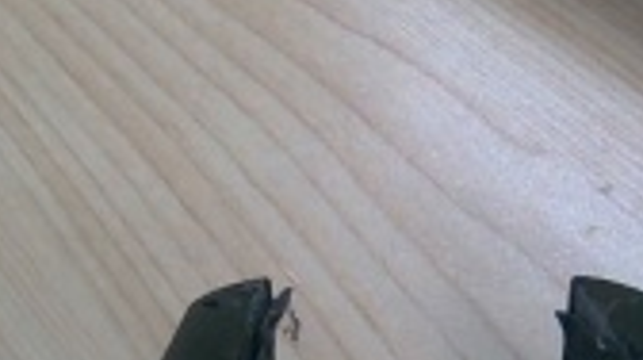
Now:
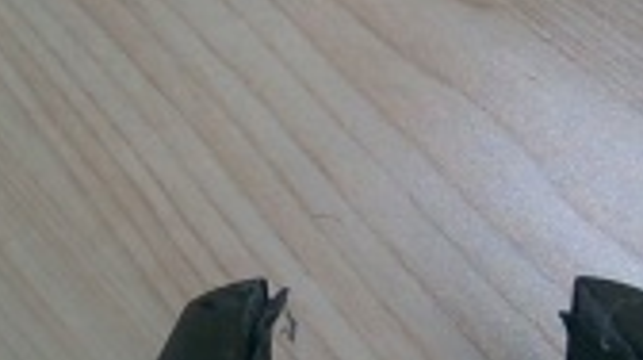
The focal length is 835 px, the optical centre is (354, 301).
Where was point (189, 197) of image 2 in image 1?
hidden
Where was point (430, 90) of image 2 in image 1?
[481, 239]
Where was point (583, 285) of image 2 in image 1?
on the gripper
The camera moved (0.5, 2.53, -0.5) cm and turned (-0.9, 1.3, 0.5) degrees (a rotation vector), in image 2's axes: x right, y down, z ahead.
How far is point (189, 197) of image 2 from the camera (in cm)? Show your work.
In image 1: hidden, so can't triangulate
Depth by eye ≈ 16.3 cm
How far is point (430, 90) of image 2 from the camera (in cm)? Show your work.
In image 1: (481, 239)
Lens distortion: small
With the camera's turn undone = (481, 239) rotated by (0.9, -1.3, -0.5) degrees = (461, 225)
Parallax in y = 225 - 90 = 135 px
Pixels from centre = 225 - 301 = -76 px
Depth = (focal length · move down - pixels from centre · move ahead) / parallax = (835 · 2.53 - (-76) · (-0.5)) / 135 = (2112.55 - 38) / 135 = 2074.55 / 135 = 15.4 cm
